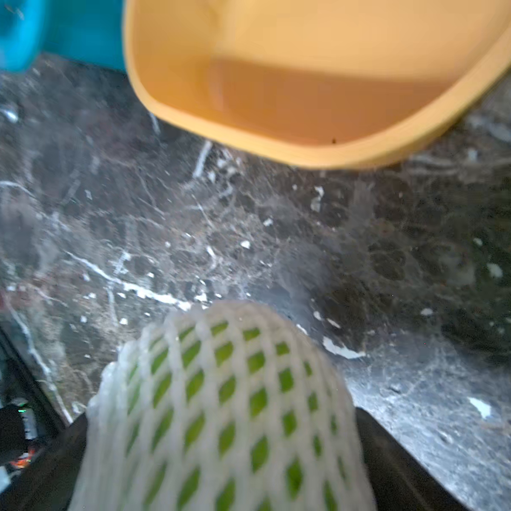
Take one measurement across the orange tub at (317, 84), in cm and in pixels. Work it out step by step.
True size: about 13.8 cm
Edges: (132, 84), (492, 84)
Apparent size = 492 - 132 = 360 px
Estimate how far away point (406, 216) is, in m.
0.134
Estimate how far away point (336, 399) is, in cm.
7.6
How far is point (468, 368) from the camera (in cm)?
12.3
